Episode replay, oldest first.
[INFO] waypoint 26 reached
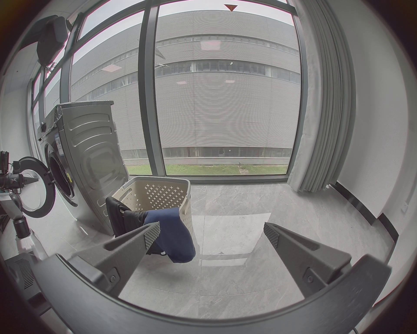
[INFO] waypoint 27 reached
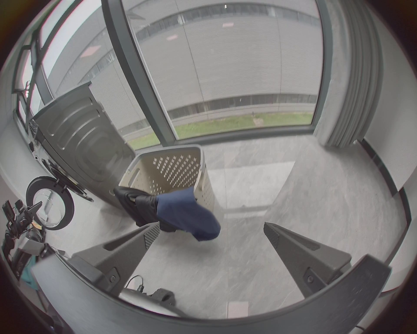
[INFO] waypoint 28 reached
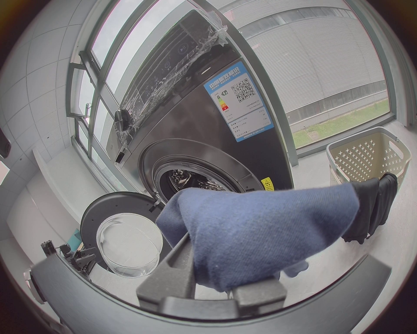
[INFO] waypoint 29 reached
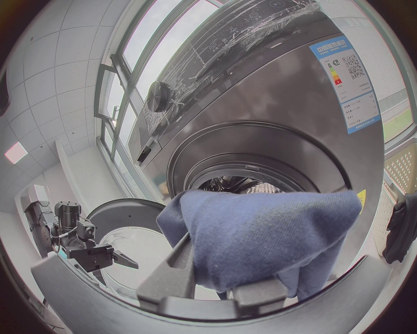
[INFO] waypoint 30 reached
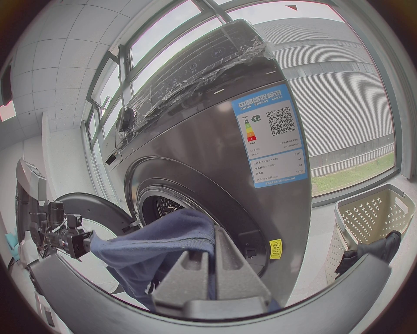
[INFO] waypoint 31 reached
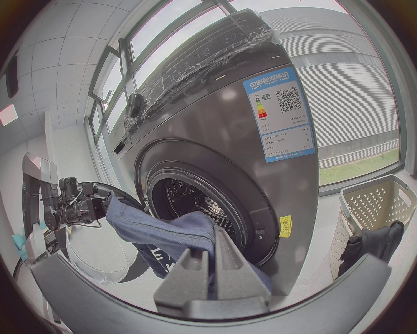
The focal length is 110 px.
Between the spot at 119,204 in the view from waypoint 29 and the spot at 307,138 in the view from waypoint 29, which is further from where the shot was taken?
The spot at 119,204 in the view from waypoint 29

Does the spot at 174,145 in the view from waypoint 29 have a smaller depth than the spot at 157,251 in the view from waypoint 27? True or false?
True

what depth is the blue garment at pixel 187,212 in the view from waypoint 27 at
314 mm

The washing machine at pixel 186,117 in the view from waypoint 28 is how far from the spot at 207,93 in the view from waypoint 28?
58 mm

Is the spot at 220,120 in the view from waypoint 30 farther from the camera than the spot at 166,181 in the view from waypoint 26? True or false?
False

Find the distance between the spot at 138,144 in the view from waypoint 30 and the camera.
215 mm

